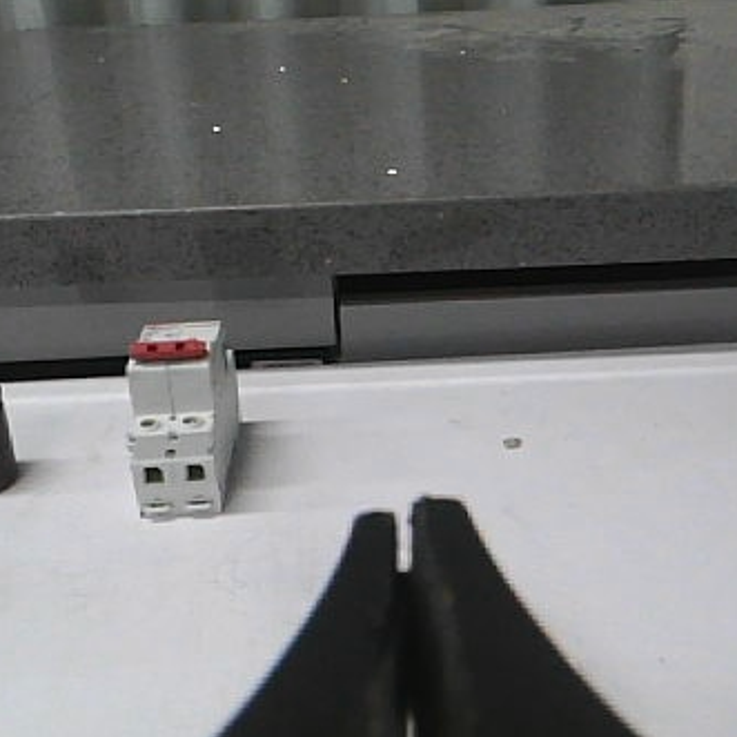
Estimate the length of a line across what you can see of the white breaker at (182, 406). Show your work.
Real span ≈ 8.2 cm
Edge pixels: (182, 323), (182, 515)
Apparent span = 515 - 323 = 192 px
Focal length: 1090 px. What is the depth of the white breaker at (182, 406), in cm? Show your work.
Distance = focal length · real span / apparent span = 1090 · 8.2 / 192 = 46.6 cm
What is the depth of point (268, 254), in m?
0.554
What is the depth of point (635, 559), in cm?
43.1
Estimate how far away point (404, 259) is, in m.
0.556
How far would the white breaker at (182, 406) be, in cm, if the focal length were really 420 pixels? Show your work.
Distance = focal length · real span / apparent span = 420 · 8.2 / 192 = 17.9 cm
